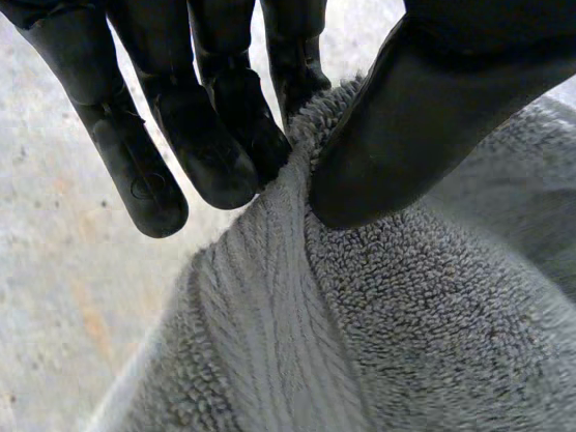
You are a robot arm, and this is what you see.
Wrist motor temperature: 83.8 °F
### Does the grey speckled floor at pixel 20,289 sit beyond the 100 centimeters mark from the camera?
nope

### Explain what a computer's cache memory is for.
Cache memory keeps frequently used data close to the processor so it can be reached quickly.

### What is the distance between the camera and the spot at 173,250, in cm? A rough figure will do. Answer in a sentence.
It's about 56 centimeters away.

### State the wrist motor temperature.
The wrist motor temperature is 83.8 °F.

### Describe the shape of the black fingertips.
The black fingertips are rounded.

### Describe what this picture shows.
A black robotic hand pinches the edge of a grey, looped-pile cloth that looks like a towel, above a pale, mottled surface.

